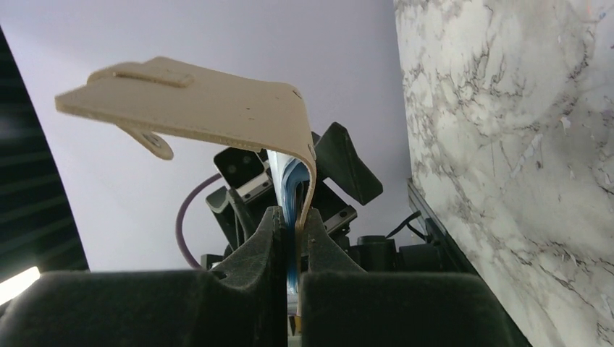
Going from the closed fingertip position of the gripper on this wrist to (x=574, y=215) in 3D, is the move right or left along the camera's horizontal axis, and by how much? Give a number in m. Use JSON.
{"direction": "right", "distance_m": 0.151}

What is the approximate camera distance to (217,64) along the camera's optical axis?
2.343ft

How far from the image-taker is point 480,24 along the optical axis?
247 millimetres

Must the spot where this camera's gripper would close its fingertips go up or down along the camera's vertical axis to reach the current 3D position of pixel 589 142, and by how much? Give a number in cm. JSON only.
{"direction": "up", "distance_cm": 3.5}

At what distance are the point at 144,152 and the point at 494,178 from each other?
78.3 cm

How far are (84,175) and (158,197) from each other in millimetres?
215

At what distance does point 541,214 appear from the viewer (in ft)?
0.658

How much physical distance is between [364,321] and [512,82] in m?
0.238

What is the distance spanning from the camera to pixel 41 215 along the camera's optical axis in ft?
6.393

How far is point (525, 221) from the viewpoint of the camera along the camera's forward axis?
0.729 ft

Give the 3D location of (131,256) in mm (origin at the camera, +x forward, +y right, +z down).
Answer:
(879, -500, 229)

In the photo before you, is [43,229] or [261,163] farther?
[43,229]

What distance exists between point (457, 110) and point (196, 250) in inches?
29.17

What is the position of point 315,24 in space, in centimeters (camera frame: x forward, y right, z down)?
(66.8, 1.4, -32.2)

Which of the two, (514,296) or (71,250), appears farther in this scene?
(71,250)

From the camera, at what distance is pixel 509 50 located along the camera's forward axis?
0.688ft

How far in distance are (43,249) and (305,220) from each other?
246.9 cm

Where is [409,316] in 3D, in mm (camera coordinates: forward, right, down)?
(30, 10, 14)

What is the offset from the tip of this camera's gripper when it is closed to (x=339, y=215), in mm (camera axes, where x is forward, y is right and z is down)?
(108, 31, 14)

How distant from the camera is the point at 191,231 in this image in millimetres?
830

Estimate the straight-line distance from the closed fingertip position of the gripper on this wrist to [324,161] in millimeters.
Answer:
101

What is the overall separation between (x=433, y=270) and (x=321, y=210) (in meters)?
0.250

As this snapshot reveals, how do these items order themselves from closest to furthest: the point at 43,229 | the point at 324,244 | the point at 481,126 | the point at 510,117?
the point at 324,244, the point at 510,117, the point at 481,126, the point at 43,229

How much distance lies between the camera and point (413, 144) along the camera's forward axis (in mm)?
607

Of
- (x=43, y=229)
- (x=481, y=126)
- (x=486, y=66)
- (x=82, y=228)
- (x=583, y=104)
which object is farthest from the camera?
(x=43, y=229)

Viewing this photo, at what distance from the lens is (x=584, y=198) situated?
0.160 meters
